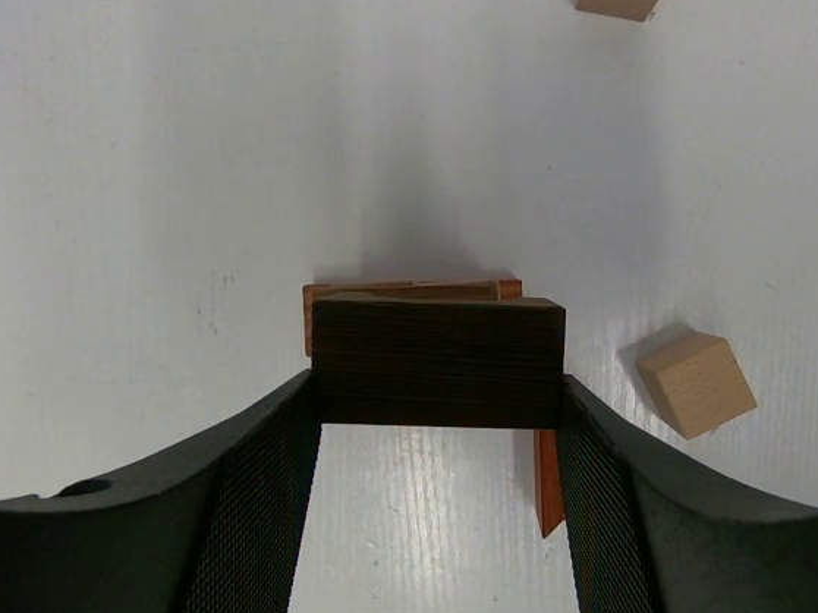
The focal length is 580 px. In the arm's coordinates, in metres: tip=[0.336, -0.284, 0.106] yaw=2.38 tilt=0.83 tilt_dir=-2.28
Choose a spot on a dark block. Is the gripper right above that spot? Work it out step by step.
Dark block: at (396, 361)
Going straight down, the gripper lands at: (438, 385)
Error right in the image ≈ -0.008 m
Error up in the image ≈ 0.008 m
Image right, in the arm's axes = (cos(yaw), sin(yaw)) = (cos(2.38), sin(2.38)) = (-0.724, 0.690)
Image up, in the arm's axes = (-sin(yaw), cos(yaw)) = (-0.690, -0.724)
Move = error right × image right + error up × image up = -0.008 × (-0.724, 0.690) + 0.008 × (-0.690, -0.724) = (0.000, -0.011) m
Goal = tip + move = (0.336, -0.284) + (0.000, -0.011) = (0.336, -0.295) m
Distance to move = √(0.000² + (-0.011)²) = 0.011 m
Lined up (within 0.02 m)? 0.011 < 0.02, so yes
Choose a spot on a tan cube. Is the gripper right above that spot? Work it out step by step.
Tan cube: at (695, 380)
Going straight down, the gripper lands at: (438, 385)
Error right in the image ≈ 0.090 m
Error up in the image ≈ -0.008 m
Image right, in the arm's axes = (cos(yaw), sin(yaw)) = (cos(2.38), sin(2.38)) = (-0.724, 0.690)
Image up, in the arm's axes = (-sin(yaw), cos(yaw)) = (-0.690, -0.724)
Move = error right × image right + error up × image up = 0.090 × (-0.724, 0.690) + (-0.008) × (-0.690, -0.724) = (-0.060, 0.068) m
Goal = tip + move = (0.336, -0.284) + (-0.060, 0.068) = (0.276, -0.216) m
Distance to move = √((-0.060)² + 0.068²) = 0.091 m
Lined up (within 0.02 m)? 0.091 ≥ 0.02, so no
